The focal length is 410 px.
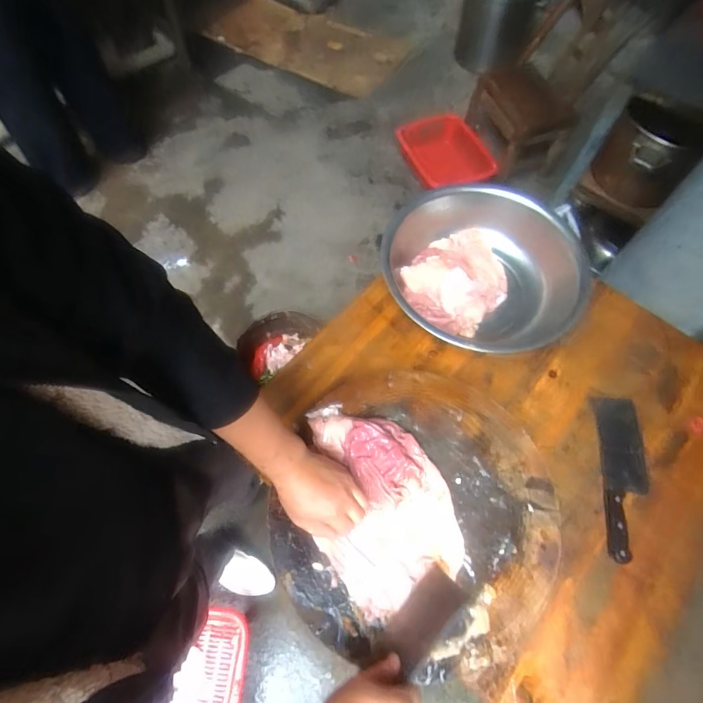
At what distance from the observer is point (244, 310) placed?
1.58 meters

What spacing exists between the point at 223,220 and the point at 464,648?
164.1 centimetres

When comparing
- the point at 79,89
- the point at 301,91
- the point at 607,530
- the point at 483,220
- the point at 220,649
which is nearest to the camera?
the point at 607,530

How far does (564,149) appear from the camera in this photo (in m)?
1.66

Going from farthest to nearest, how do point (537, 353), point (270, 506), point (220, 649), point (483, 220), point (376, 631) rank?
point (220, 649) → point (483, 220) → point (537, 353) → point (270, 506) → point (376, 631)

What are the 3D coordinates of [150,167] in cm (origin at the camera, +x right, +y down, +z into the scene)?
(-87.7, -80.3, 178.8)

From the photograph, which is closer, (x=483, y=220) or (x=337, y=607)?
(x=337, y=607)

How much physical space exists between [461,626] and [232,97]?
88.08 inches

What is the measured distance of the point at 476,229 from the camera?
89.2cm

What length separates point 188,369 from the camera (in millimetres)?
399

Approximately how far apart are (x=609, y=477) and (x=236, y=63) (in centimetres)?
227.6

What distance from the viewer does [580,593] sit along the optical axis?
2.069 ft

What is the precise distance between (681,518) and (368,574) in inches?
20.77

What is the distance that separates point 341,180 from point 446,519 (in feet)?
5.29

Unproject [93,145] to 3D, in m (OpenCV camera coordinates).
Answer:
(-1.036, -0.830, 1.651)

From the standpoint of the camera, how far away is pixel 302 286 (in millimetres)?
1614

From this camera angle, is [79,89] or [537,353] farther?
[79,89]

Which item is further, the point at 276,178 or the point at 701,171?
the point at 276,178

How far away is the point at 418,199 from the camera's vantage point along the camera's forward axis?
842 millimetres

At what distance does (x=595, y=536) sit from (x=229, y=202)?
1.65 metres

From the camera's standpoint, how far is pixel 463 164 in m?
1.78

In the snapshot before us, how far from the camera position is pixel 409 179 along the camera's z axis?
1828 millimetres

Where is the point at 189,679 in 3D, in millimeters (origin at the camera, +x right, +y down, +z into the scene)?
(-420, 853, 1066)
